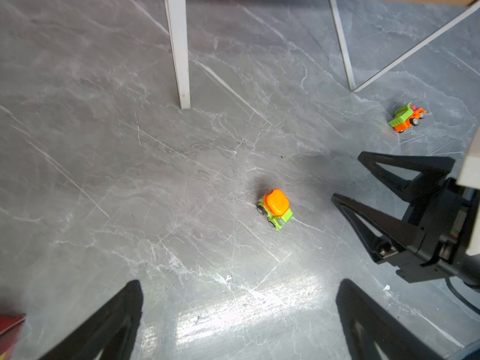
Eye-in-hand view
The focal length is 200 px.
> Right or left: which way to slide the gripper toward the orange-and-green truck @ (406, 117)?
right
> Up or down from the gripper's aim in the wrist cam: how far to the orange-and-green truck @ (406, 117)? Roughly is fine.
20 mm up
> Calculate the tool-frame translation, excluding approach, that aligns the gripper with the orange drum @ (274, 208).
43 mm right and 54 mm down
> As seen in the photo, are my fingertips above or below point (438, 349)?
above
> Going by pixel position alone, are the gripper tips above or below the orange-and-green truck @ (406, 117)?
below
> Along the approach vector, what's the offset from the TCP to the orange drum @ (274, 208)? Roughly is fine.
about 141 mm
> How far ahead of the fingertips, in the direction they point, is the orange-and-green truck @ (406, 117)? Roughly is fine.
about 274 mm
